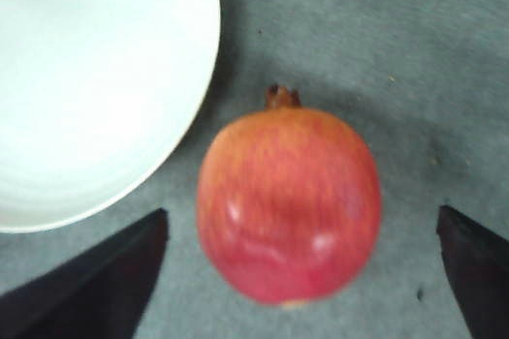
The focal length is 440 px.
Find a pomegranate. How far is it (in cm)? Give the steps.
Position in the image: (289, 200)
Opposite edges: (234, 287), (341, 121)
Apparent span = √((341 − 234)² + (287 − 121)²) = 197 px
Real span ≈ 7.3 cm
Distance from the camera = focal length × real span / apparent span = 440 × 7.3 / 197 = 16.3 cm
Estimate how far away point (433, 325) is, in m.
0.206
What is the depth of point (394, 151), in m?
0.218
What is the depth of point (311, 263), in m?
0.150
